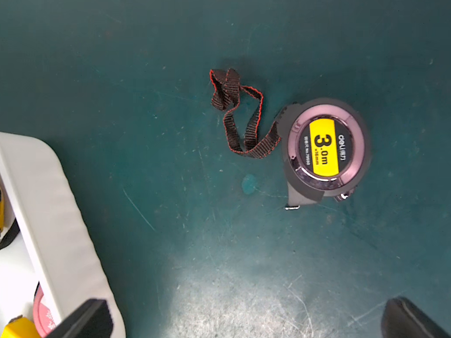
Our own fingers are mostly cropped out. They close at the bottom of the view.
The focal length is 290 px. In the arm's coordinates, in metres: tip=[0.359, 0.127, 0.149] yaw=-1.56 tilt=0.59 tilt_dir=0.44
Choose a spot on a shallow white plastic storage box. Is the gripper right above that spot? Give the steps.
Shallow white plastic storage box: at (52, 255)
Going straight down, the gripper lands at: (286, 236)
Error right in the image ~ -0.170 m
Error up in the image ~ -0.014 m
Image right, in the arm's axes = (cos(yaw), sin(yaw)) = (cos(-1.56), sin(-1.56)) = (0.011, -1.000)
Image up, in the arm's axes = (-sin(yaw), cos(yaw)) = (1.000, 0.011)
Move = error right * image right + error up * image up = -0.170 * (0.011, -1.000) + (-0.014) * (1.000, 0.011) = (-0.016, 0.170) m
Target = tip + move = (0.359, 0.127) + (-0.016, 0.170) = (0.343, 0.297) m
Distance to move = sqrt((-0.016)**2 + 0.170**2) = 0.171 m
Lined up (within 0.02 m)? 0.171 >= 0.02, so no
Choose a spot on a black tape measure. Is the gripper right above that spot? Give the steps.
Black tape measure: at (322, 132)
Going straight down, the gripper lands at: (286, 236)
Error right in the image ~ 0.027 m
Error up in the image ~ 0.071 m
Image right, in the arm's axes = (cos(yaw), sin(yaw)) = (cos(-1.56), sin(-1.56)) = (0.011, -1.000)
Image up, in the arm's axes = (-sin(yaw), cos(yaw)) = (1.000, 0.011)
Move = error right * image right + error up * image up = 0.027 * (0.011, -1.000) + 0.071 * (1.000, 0.011) = (0.071, -0.026) m
Target = tip + move = (0.359, 0.127) + (0.071, -0.026) = (0.430, 0.101) m
Distance to move = sqrt(0.071**2 + (-0.026)**2) = 0.076 m
Lined up (within 0.02 m)? 0.076 >= 0.02, so no
